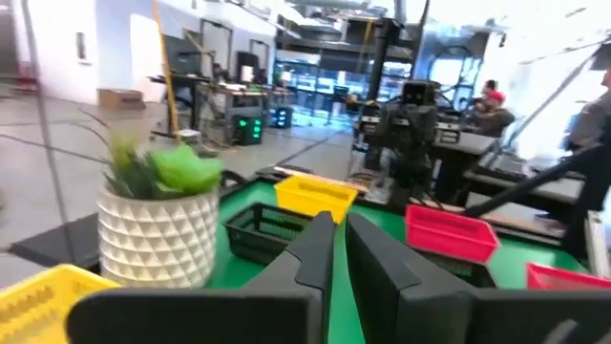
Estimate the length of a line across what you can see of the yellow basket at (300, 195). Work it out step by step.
Actual size ~ 15.7 cm
Edges: (275, 186), (348, 206)
Size in the image = sqrt((348 - 275)**2 + (206 - 186)**2) = 76 px
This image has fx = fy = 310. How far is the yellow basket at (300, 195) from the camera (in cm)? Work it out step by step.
Depth = focal length * actual size / size in the image = 310 * 15.7 / 76 = 64.0 cm
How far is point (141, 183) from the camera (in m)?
0.319
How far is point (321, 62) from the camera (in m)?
4.310
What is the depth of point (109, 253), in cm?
33.6
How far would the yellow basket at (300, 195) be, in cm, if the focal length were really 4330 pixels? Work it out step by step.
Depth = focal length * actual size / size in the image = 4330 * 15.7 / 76 = 894.5 cm
